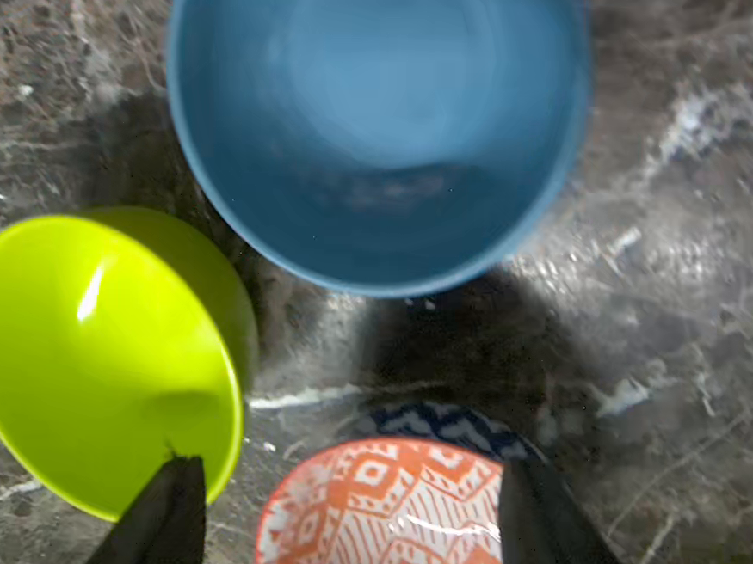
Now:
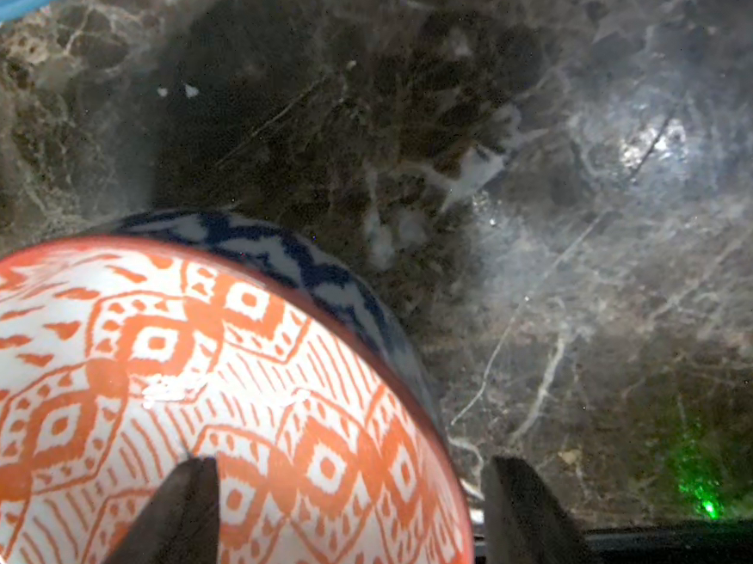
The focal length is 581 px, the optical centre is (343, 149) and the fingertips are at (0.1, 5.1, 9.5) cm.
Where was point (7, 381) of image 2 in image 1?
[297, 497]
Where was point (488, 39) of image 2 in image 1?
[650, 318]
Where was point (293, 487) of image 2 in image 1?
out of view
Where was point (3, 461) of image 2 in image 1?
[283, 551]
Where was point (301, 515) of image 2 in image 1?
out of view
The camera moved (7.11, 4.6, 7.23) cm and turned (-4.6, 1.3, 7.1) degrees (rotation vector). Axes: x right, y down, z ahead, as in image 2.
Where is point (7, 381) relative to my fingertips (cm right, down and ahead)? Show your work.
Match in image 1: (297, 497)
Lens distortion: small
Without the rotation = (297, 497) rotated by (4.6, -1.3, -7.1) degrees = (325, 440)
Shift in x = 325 − 7 = 318 px
Pixels from centre = 325 − 343 = -18 px
Depth = (focal length × move right − pixels from centre × move ahead) ÷ shift = (581 × 7.11 − (-18) × 7.23) ÷ 318 = (4130.91 − (-130.14)) ÷ 318 = 4261.05 ÷ 318 = 13.4 cm
Right of the camera ≈ -7.8 cm
Down from the camera ≈ 5.0 cm
Offset = (right, down, depth) − fingertips = (-7.8, 5.0, 13.4) − (0.1, 5.1, 9.5) = (-7.9, -0.1, 3.9) cm
Between the fingers? no
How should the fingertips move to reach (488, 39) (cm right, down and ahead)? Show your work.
Match in image 1: (650, 318)
Lens distortion: small, but non-square pixels can throw off triangulation
Depth ≈ 12.7 cm
Right of the camera ≈ 3.2 cm
Down from the camera ≈ -2.2 cm
Offset = (right, down, depth) − fingertips = (3.2, -2.2, 12.7) − (0.1, 5.1, 9.5) = (3.1, -7.3, 3.2) cm
Between the fingers? no
